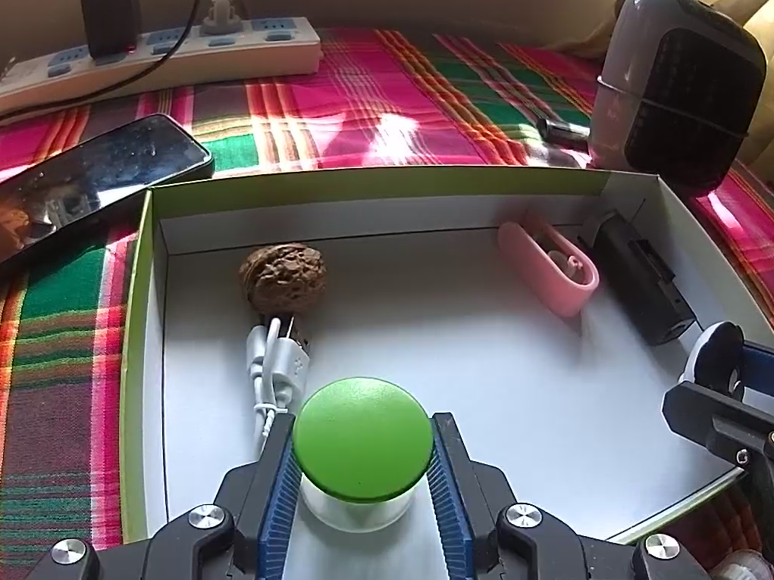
Prompt: When the plaid cloth at (10, 383) is moved to the walnut at (280, 277), does it go right or left in the photo? Answer in JSON.
Response: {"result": "right"}

Prompt: From what you can see, is the walnut at (280, 277) narrow enough to fit between fingers opened to 0.038 m? Answer in JSON.
Response: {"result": true}

Prompt: Take the plaid cloth at (10, 383) as the reference point: in the frame, is the walnut at (280, 277) up or down from it? Answer in JSON.
Response: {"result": "up"}

